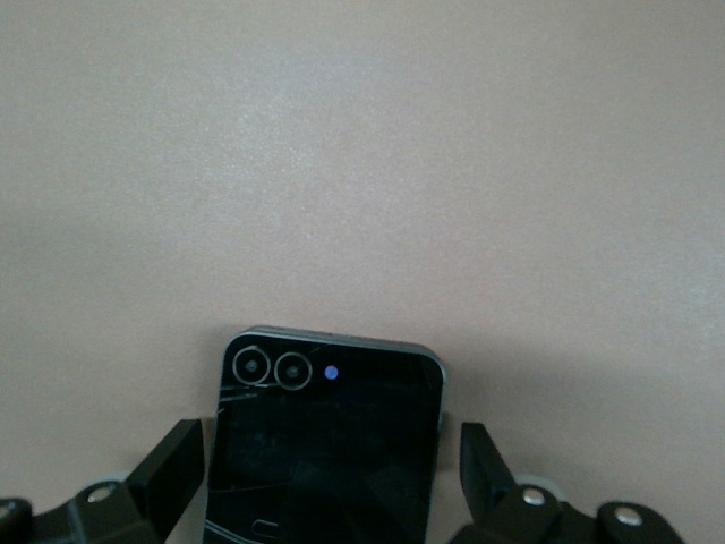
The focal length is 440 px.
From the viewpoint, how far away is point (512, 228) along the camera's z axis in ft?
0.495

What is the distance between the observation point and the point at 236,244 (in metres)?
0.152

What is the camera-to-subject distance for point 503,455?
5.93 inches

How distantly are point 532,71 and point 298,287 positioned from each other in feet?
0.362

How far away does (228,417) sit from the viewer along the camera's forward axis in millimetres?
138

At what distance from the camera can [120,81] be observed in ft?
0.498

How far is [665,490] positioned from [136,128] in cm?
22.3

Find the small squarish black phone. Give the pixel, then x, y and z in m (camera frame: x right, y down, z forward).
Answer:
(341,391), at (-0.007, 0.037, 0.138)

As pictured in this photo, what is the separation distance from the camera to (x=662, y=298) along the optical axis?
5.93 inches

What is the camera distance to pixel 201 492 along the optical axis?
0.150 m

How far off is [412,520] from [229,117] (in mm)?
147

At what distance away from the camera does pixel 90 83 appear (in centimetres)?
15.2

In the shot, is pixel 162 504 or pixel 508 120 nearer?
pixel 162 504

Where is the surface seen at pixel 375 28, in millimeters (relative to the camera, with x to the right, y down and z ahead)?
(4, -85, 151)

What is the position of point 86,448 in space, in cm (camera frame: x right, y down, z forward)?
(-9.7, 6.1, 15.2)

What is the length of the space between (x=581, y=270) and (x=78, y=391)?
0.590ft

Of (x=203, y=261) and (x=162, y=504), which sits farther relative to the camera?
(x=203, y=261)
